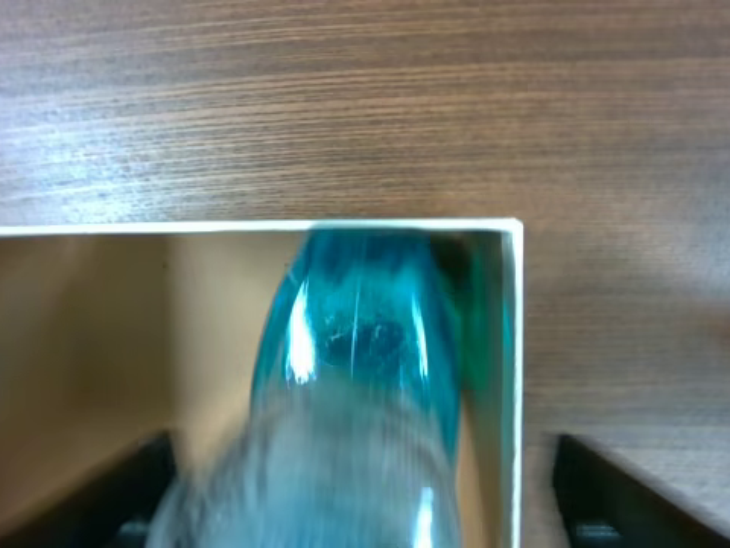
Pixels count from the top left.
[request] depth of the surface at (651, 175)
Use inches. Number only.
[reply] 8.2
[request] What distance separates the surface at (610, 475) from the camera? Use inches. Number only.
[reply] 3.2
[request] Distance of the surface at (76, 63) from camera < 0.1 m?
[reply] no
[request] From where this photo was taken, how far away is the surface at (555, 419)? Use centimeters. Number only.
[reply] 22.3
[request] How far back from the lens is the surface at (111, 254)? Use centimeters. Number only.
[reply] 23.0
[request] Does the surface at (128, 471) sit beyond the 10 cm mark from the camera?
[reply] no
